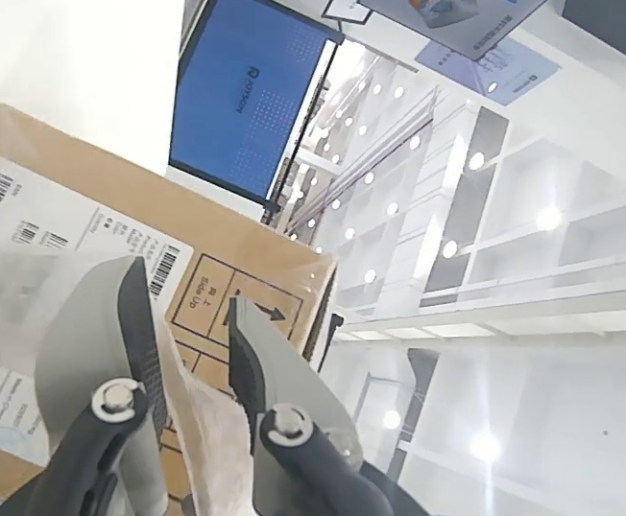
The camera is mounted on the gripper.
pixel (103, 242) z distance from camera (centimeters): 17.2
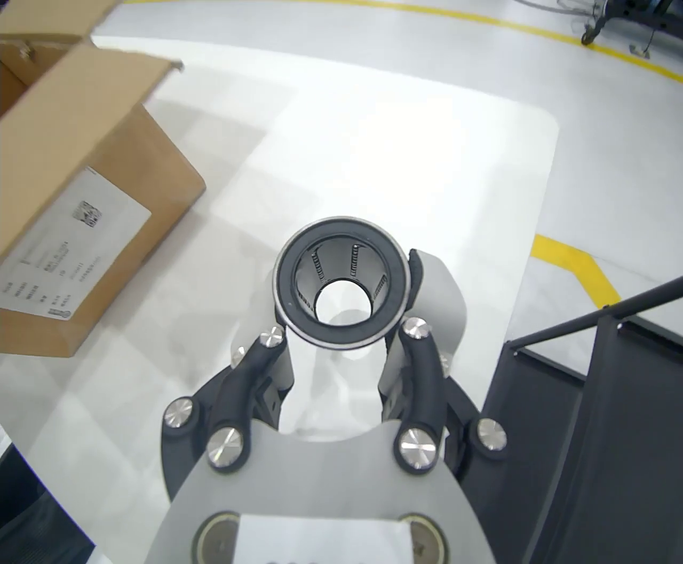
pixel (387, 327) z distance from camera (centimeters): 8.9
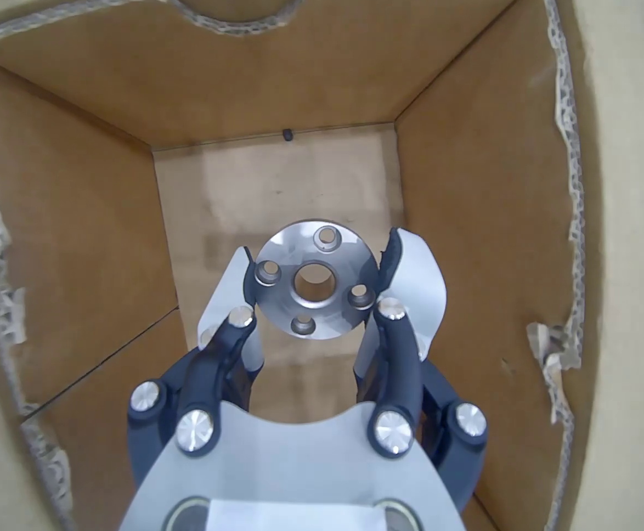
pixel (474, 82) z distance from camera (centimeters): 13.1
